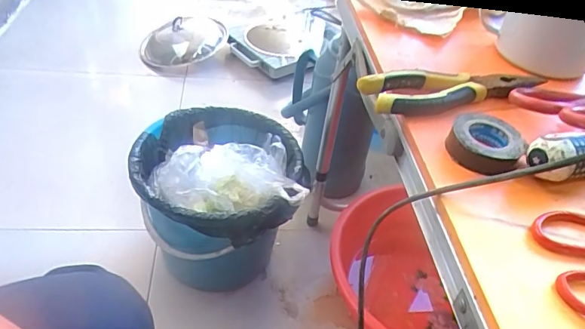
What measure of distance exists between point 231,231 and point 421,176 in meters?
0.392

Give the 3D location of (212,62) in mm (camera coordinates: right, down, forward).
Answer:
(-241, -310, 1372)

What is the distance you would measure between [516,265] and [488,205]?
48mm

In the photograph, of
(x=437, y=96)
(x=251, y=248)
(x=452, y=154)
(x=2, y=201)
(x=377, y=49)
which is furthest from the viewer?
(x=2, y=201)

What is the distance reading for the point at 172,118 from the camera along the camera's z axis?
847mm

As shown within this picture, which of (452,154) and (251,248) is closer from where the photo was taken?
(452,154)

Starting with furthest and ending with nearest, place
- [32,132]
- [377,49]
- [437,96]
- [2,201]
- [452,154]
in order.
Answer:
[32,132], [2,201], [377,49], [437,96], [452,154]

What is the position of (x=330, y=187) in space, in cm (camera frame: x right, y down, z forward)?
(8.7, 5.2, 103.1)

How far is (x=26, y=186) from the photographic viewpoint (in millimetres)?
1105

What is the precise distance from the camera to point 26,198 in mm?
1080

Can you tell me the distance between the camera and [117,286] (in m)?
0.346

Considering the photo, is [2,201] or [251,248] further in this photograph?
[2,201]

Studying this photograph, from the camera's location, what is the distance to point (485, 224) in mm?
294

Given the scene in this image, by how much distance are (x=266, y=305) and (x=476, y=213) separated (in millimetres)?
596

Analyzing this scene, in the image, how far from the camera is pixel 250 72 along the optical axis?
1.265 m

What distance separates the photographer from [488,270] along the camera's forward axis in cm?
26.6

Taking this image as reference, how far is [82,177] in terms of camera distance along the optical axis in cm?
109.8

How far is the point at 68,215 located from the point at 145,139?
1.304ft

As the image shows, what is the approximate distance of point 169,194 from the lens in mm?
747

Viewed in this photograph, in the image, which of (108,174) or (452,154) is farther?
(108,174)

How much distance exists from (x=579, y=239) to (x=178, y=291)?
695 mm

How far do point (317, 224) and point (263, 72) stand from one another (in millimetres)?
487

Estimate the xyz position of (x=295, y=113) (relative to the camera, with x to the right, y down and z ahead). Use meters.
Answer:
(0.006, -0.107, 0.951)
